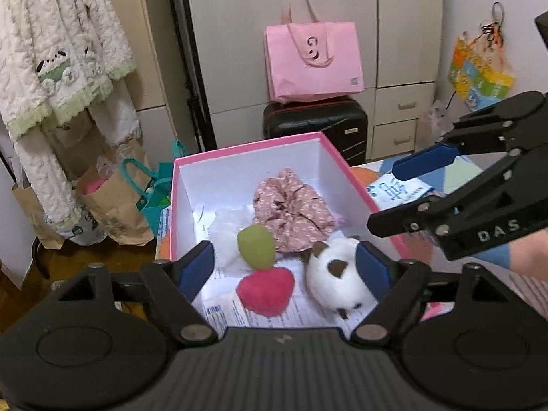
If the green egg-shaped sponge drifted to the left in the image and the white plush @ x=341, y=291 didn't move, would the two get closer horizontally?
Answer:
no
If you index the photo as a matrix with rows counted from the top, does the pink scrunchie sit in an earlier row than the white plush?
Answer:
yes
Which would survive longer if the image were gradually cropped from the right: the green egg-shaped sponge or the white plush?
Answer:
the green egg-shaped sponge
If the photo were read like a map with north at the top, which of the white plush or the pink scrunchie would be further south?
Answer:
the white plush
